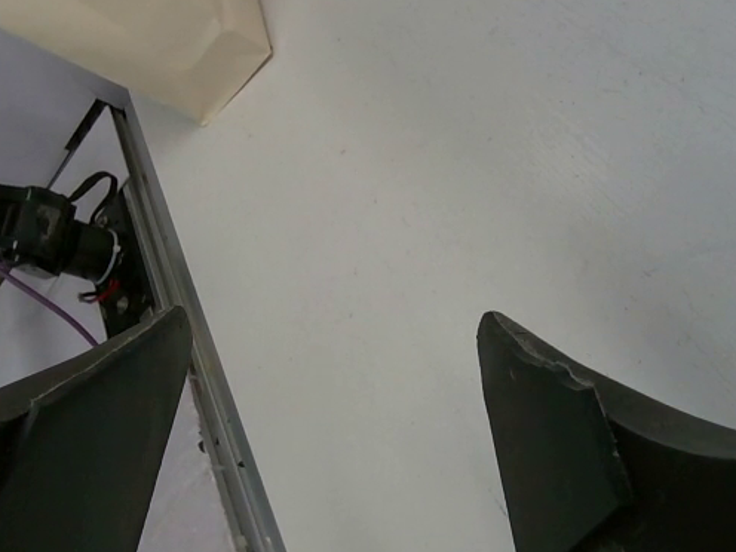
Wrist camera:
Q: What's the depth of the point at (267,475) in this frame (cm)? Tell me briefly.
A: From where the picture was taken, the point at (267,475) is about 43.7 cm away.
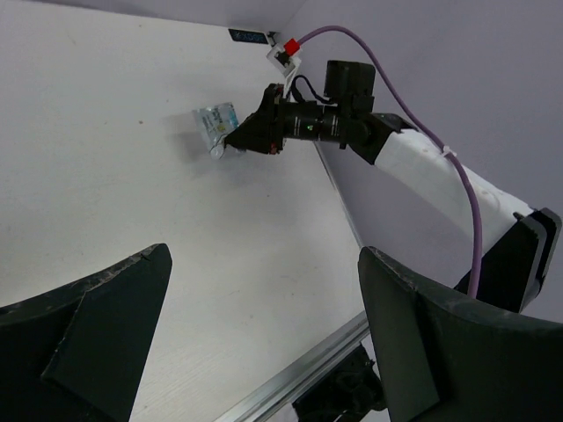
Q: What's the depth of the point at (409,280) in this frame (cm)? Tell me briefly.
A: From where the picture was taken, the point at (409,280) is about 10.1 cm away.
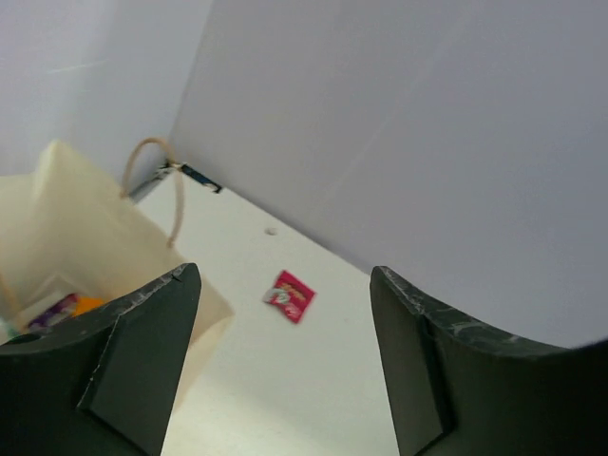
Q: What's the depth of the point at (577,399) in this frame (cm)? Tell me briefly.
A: From where the picture was taken, the point at (577,399) is about 4.4 cm away.
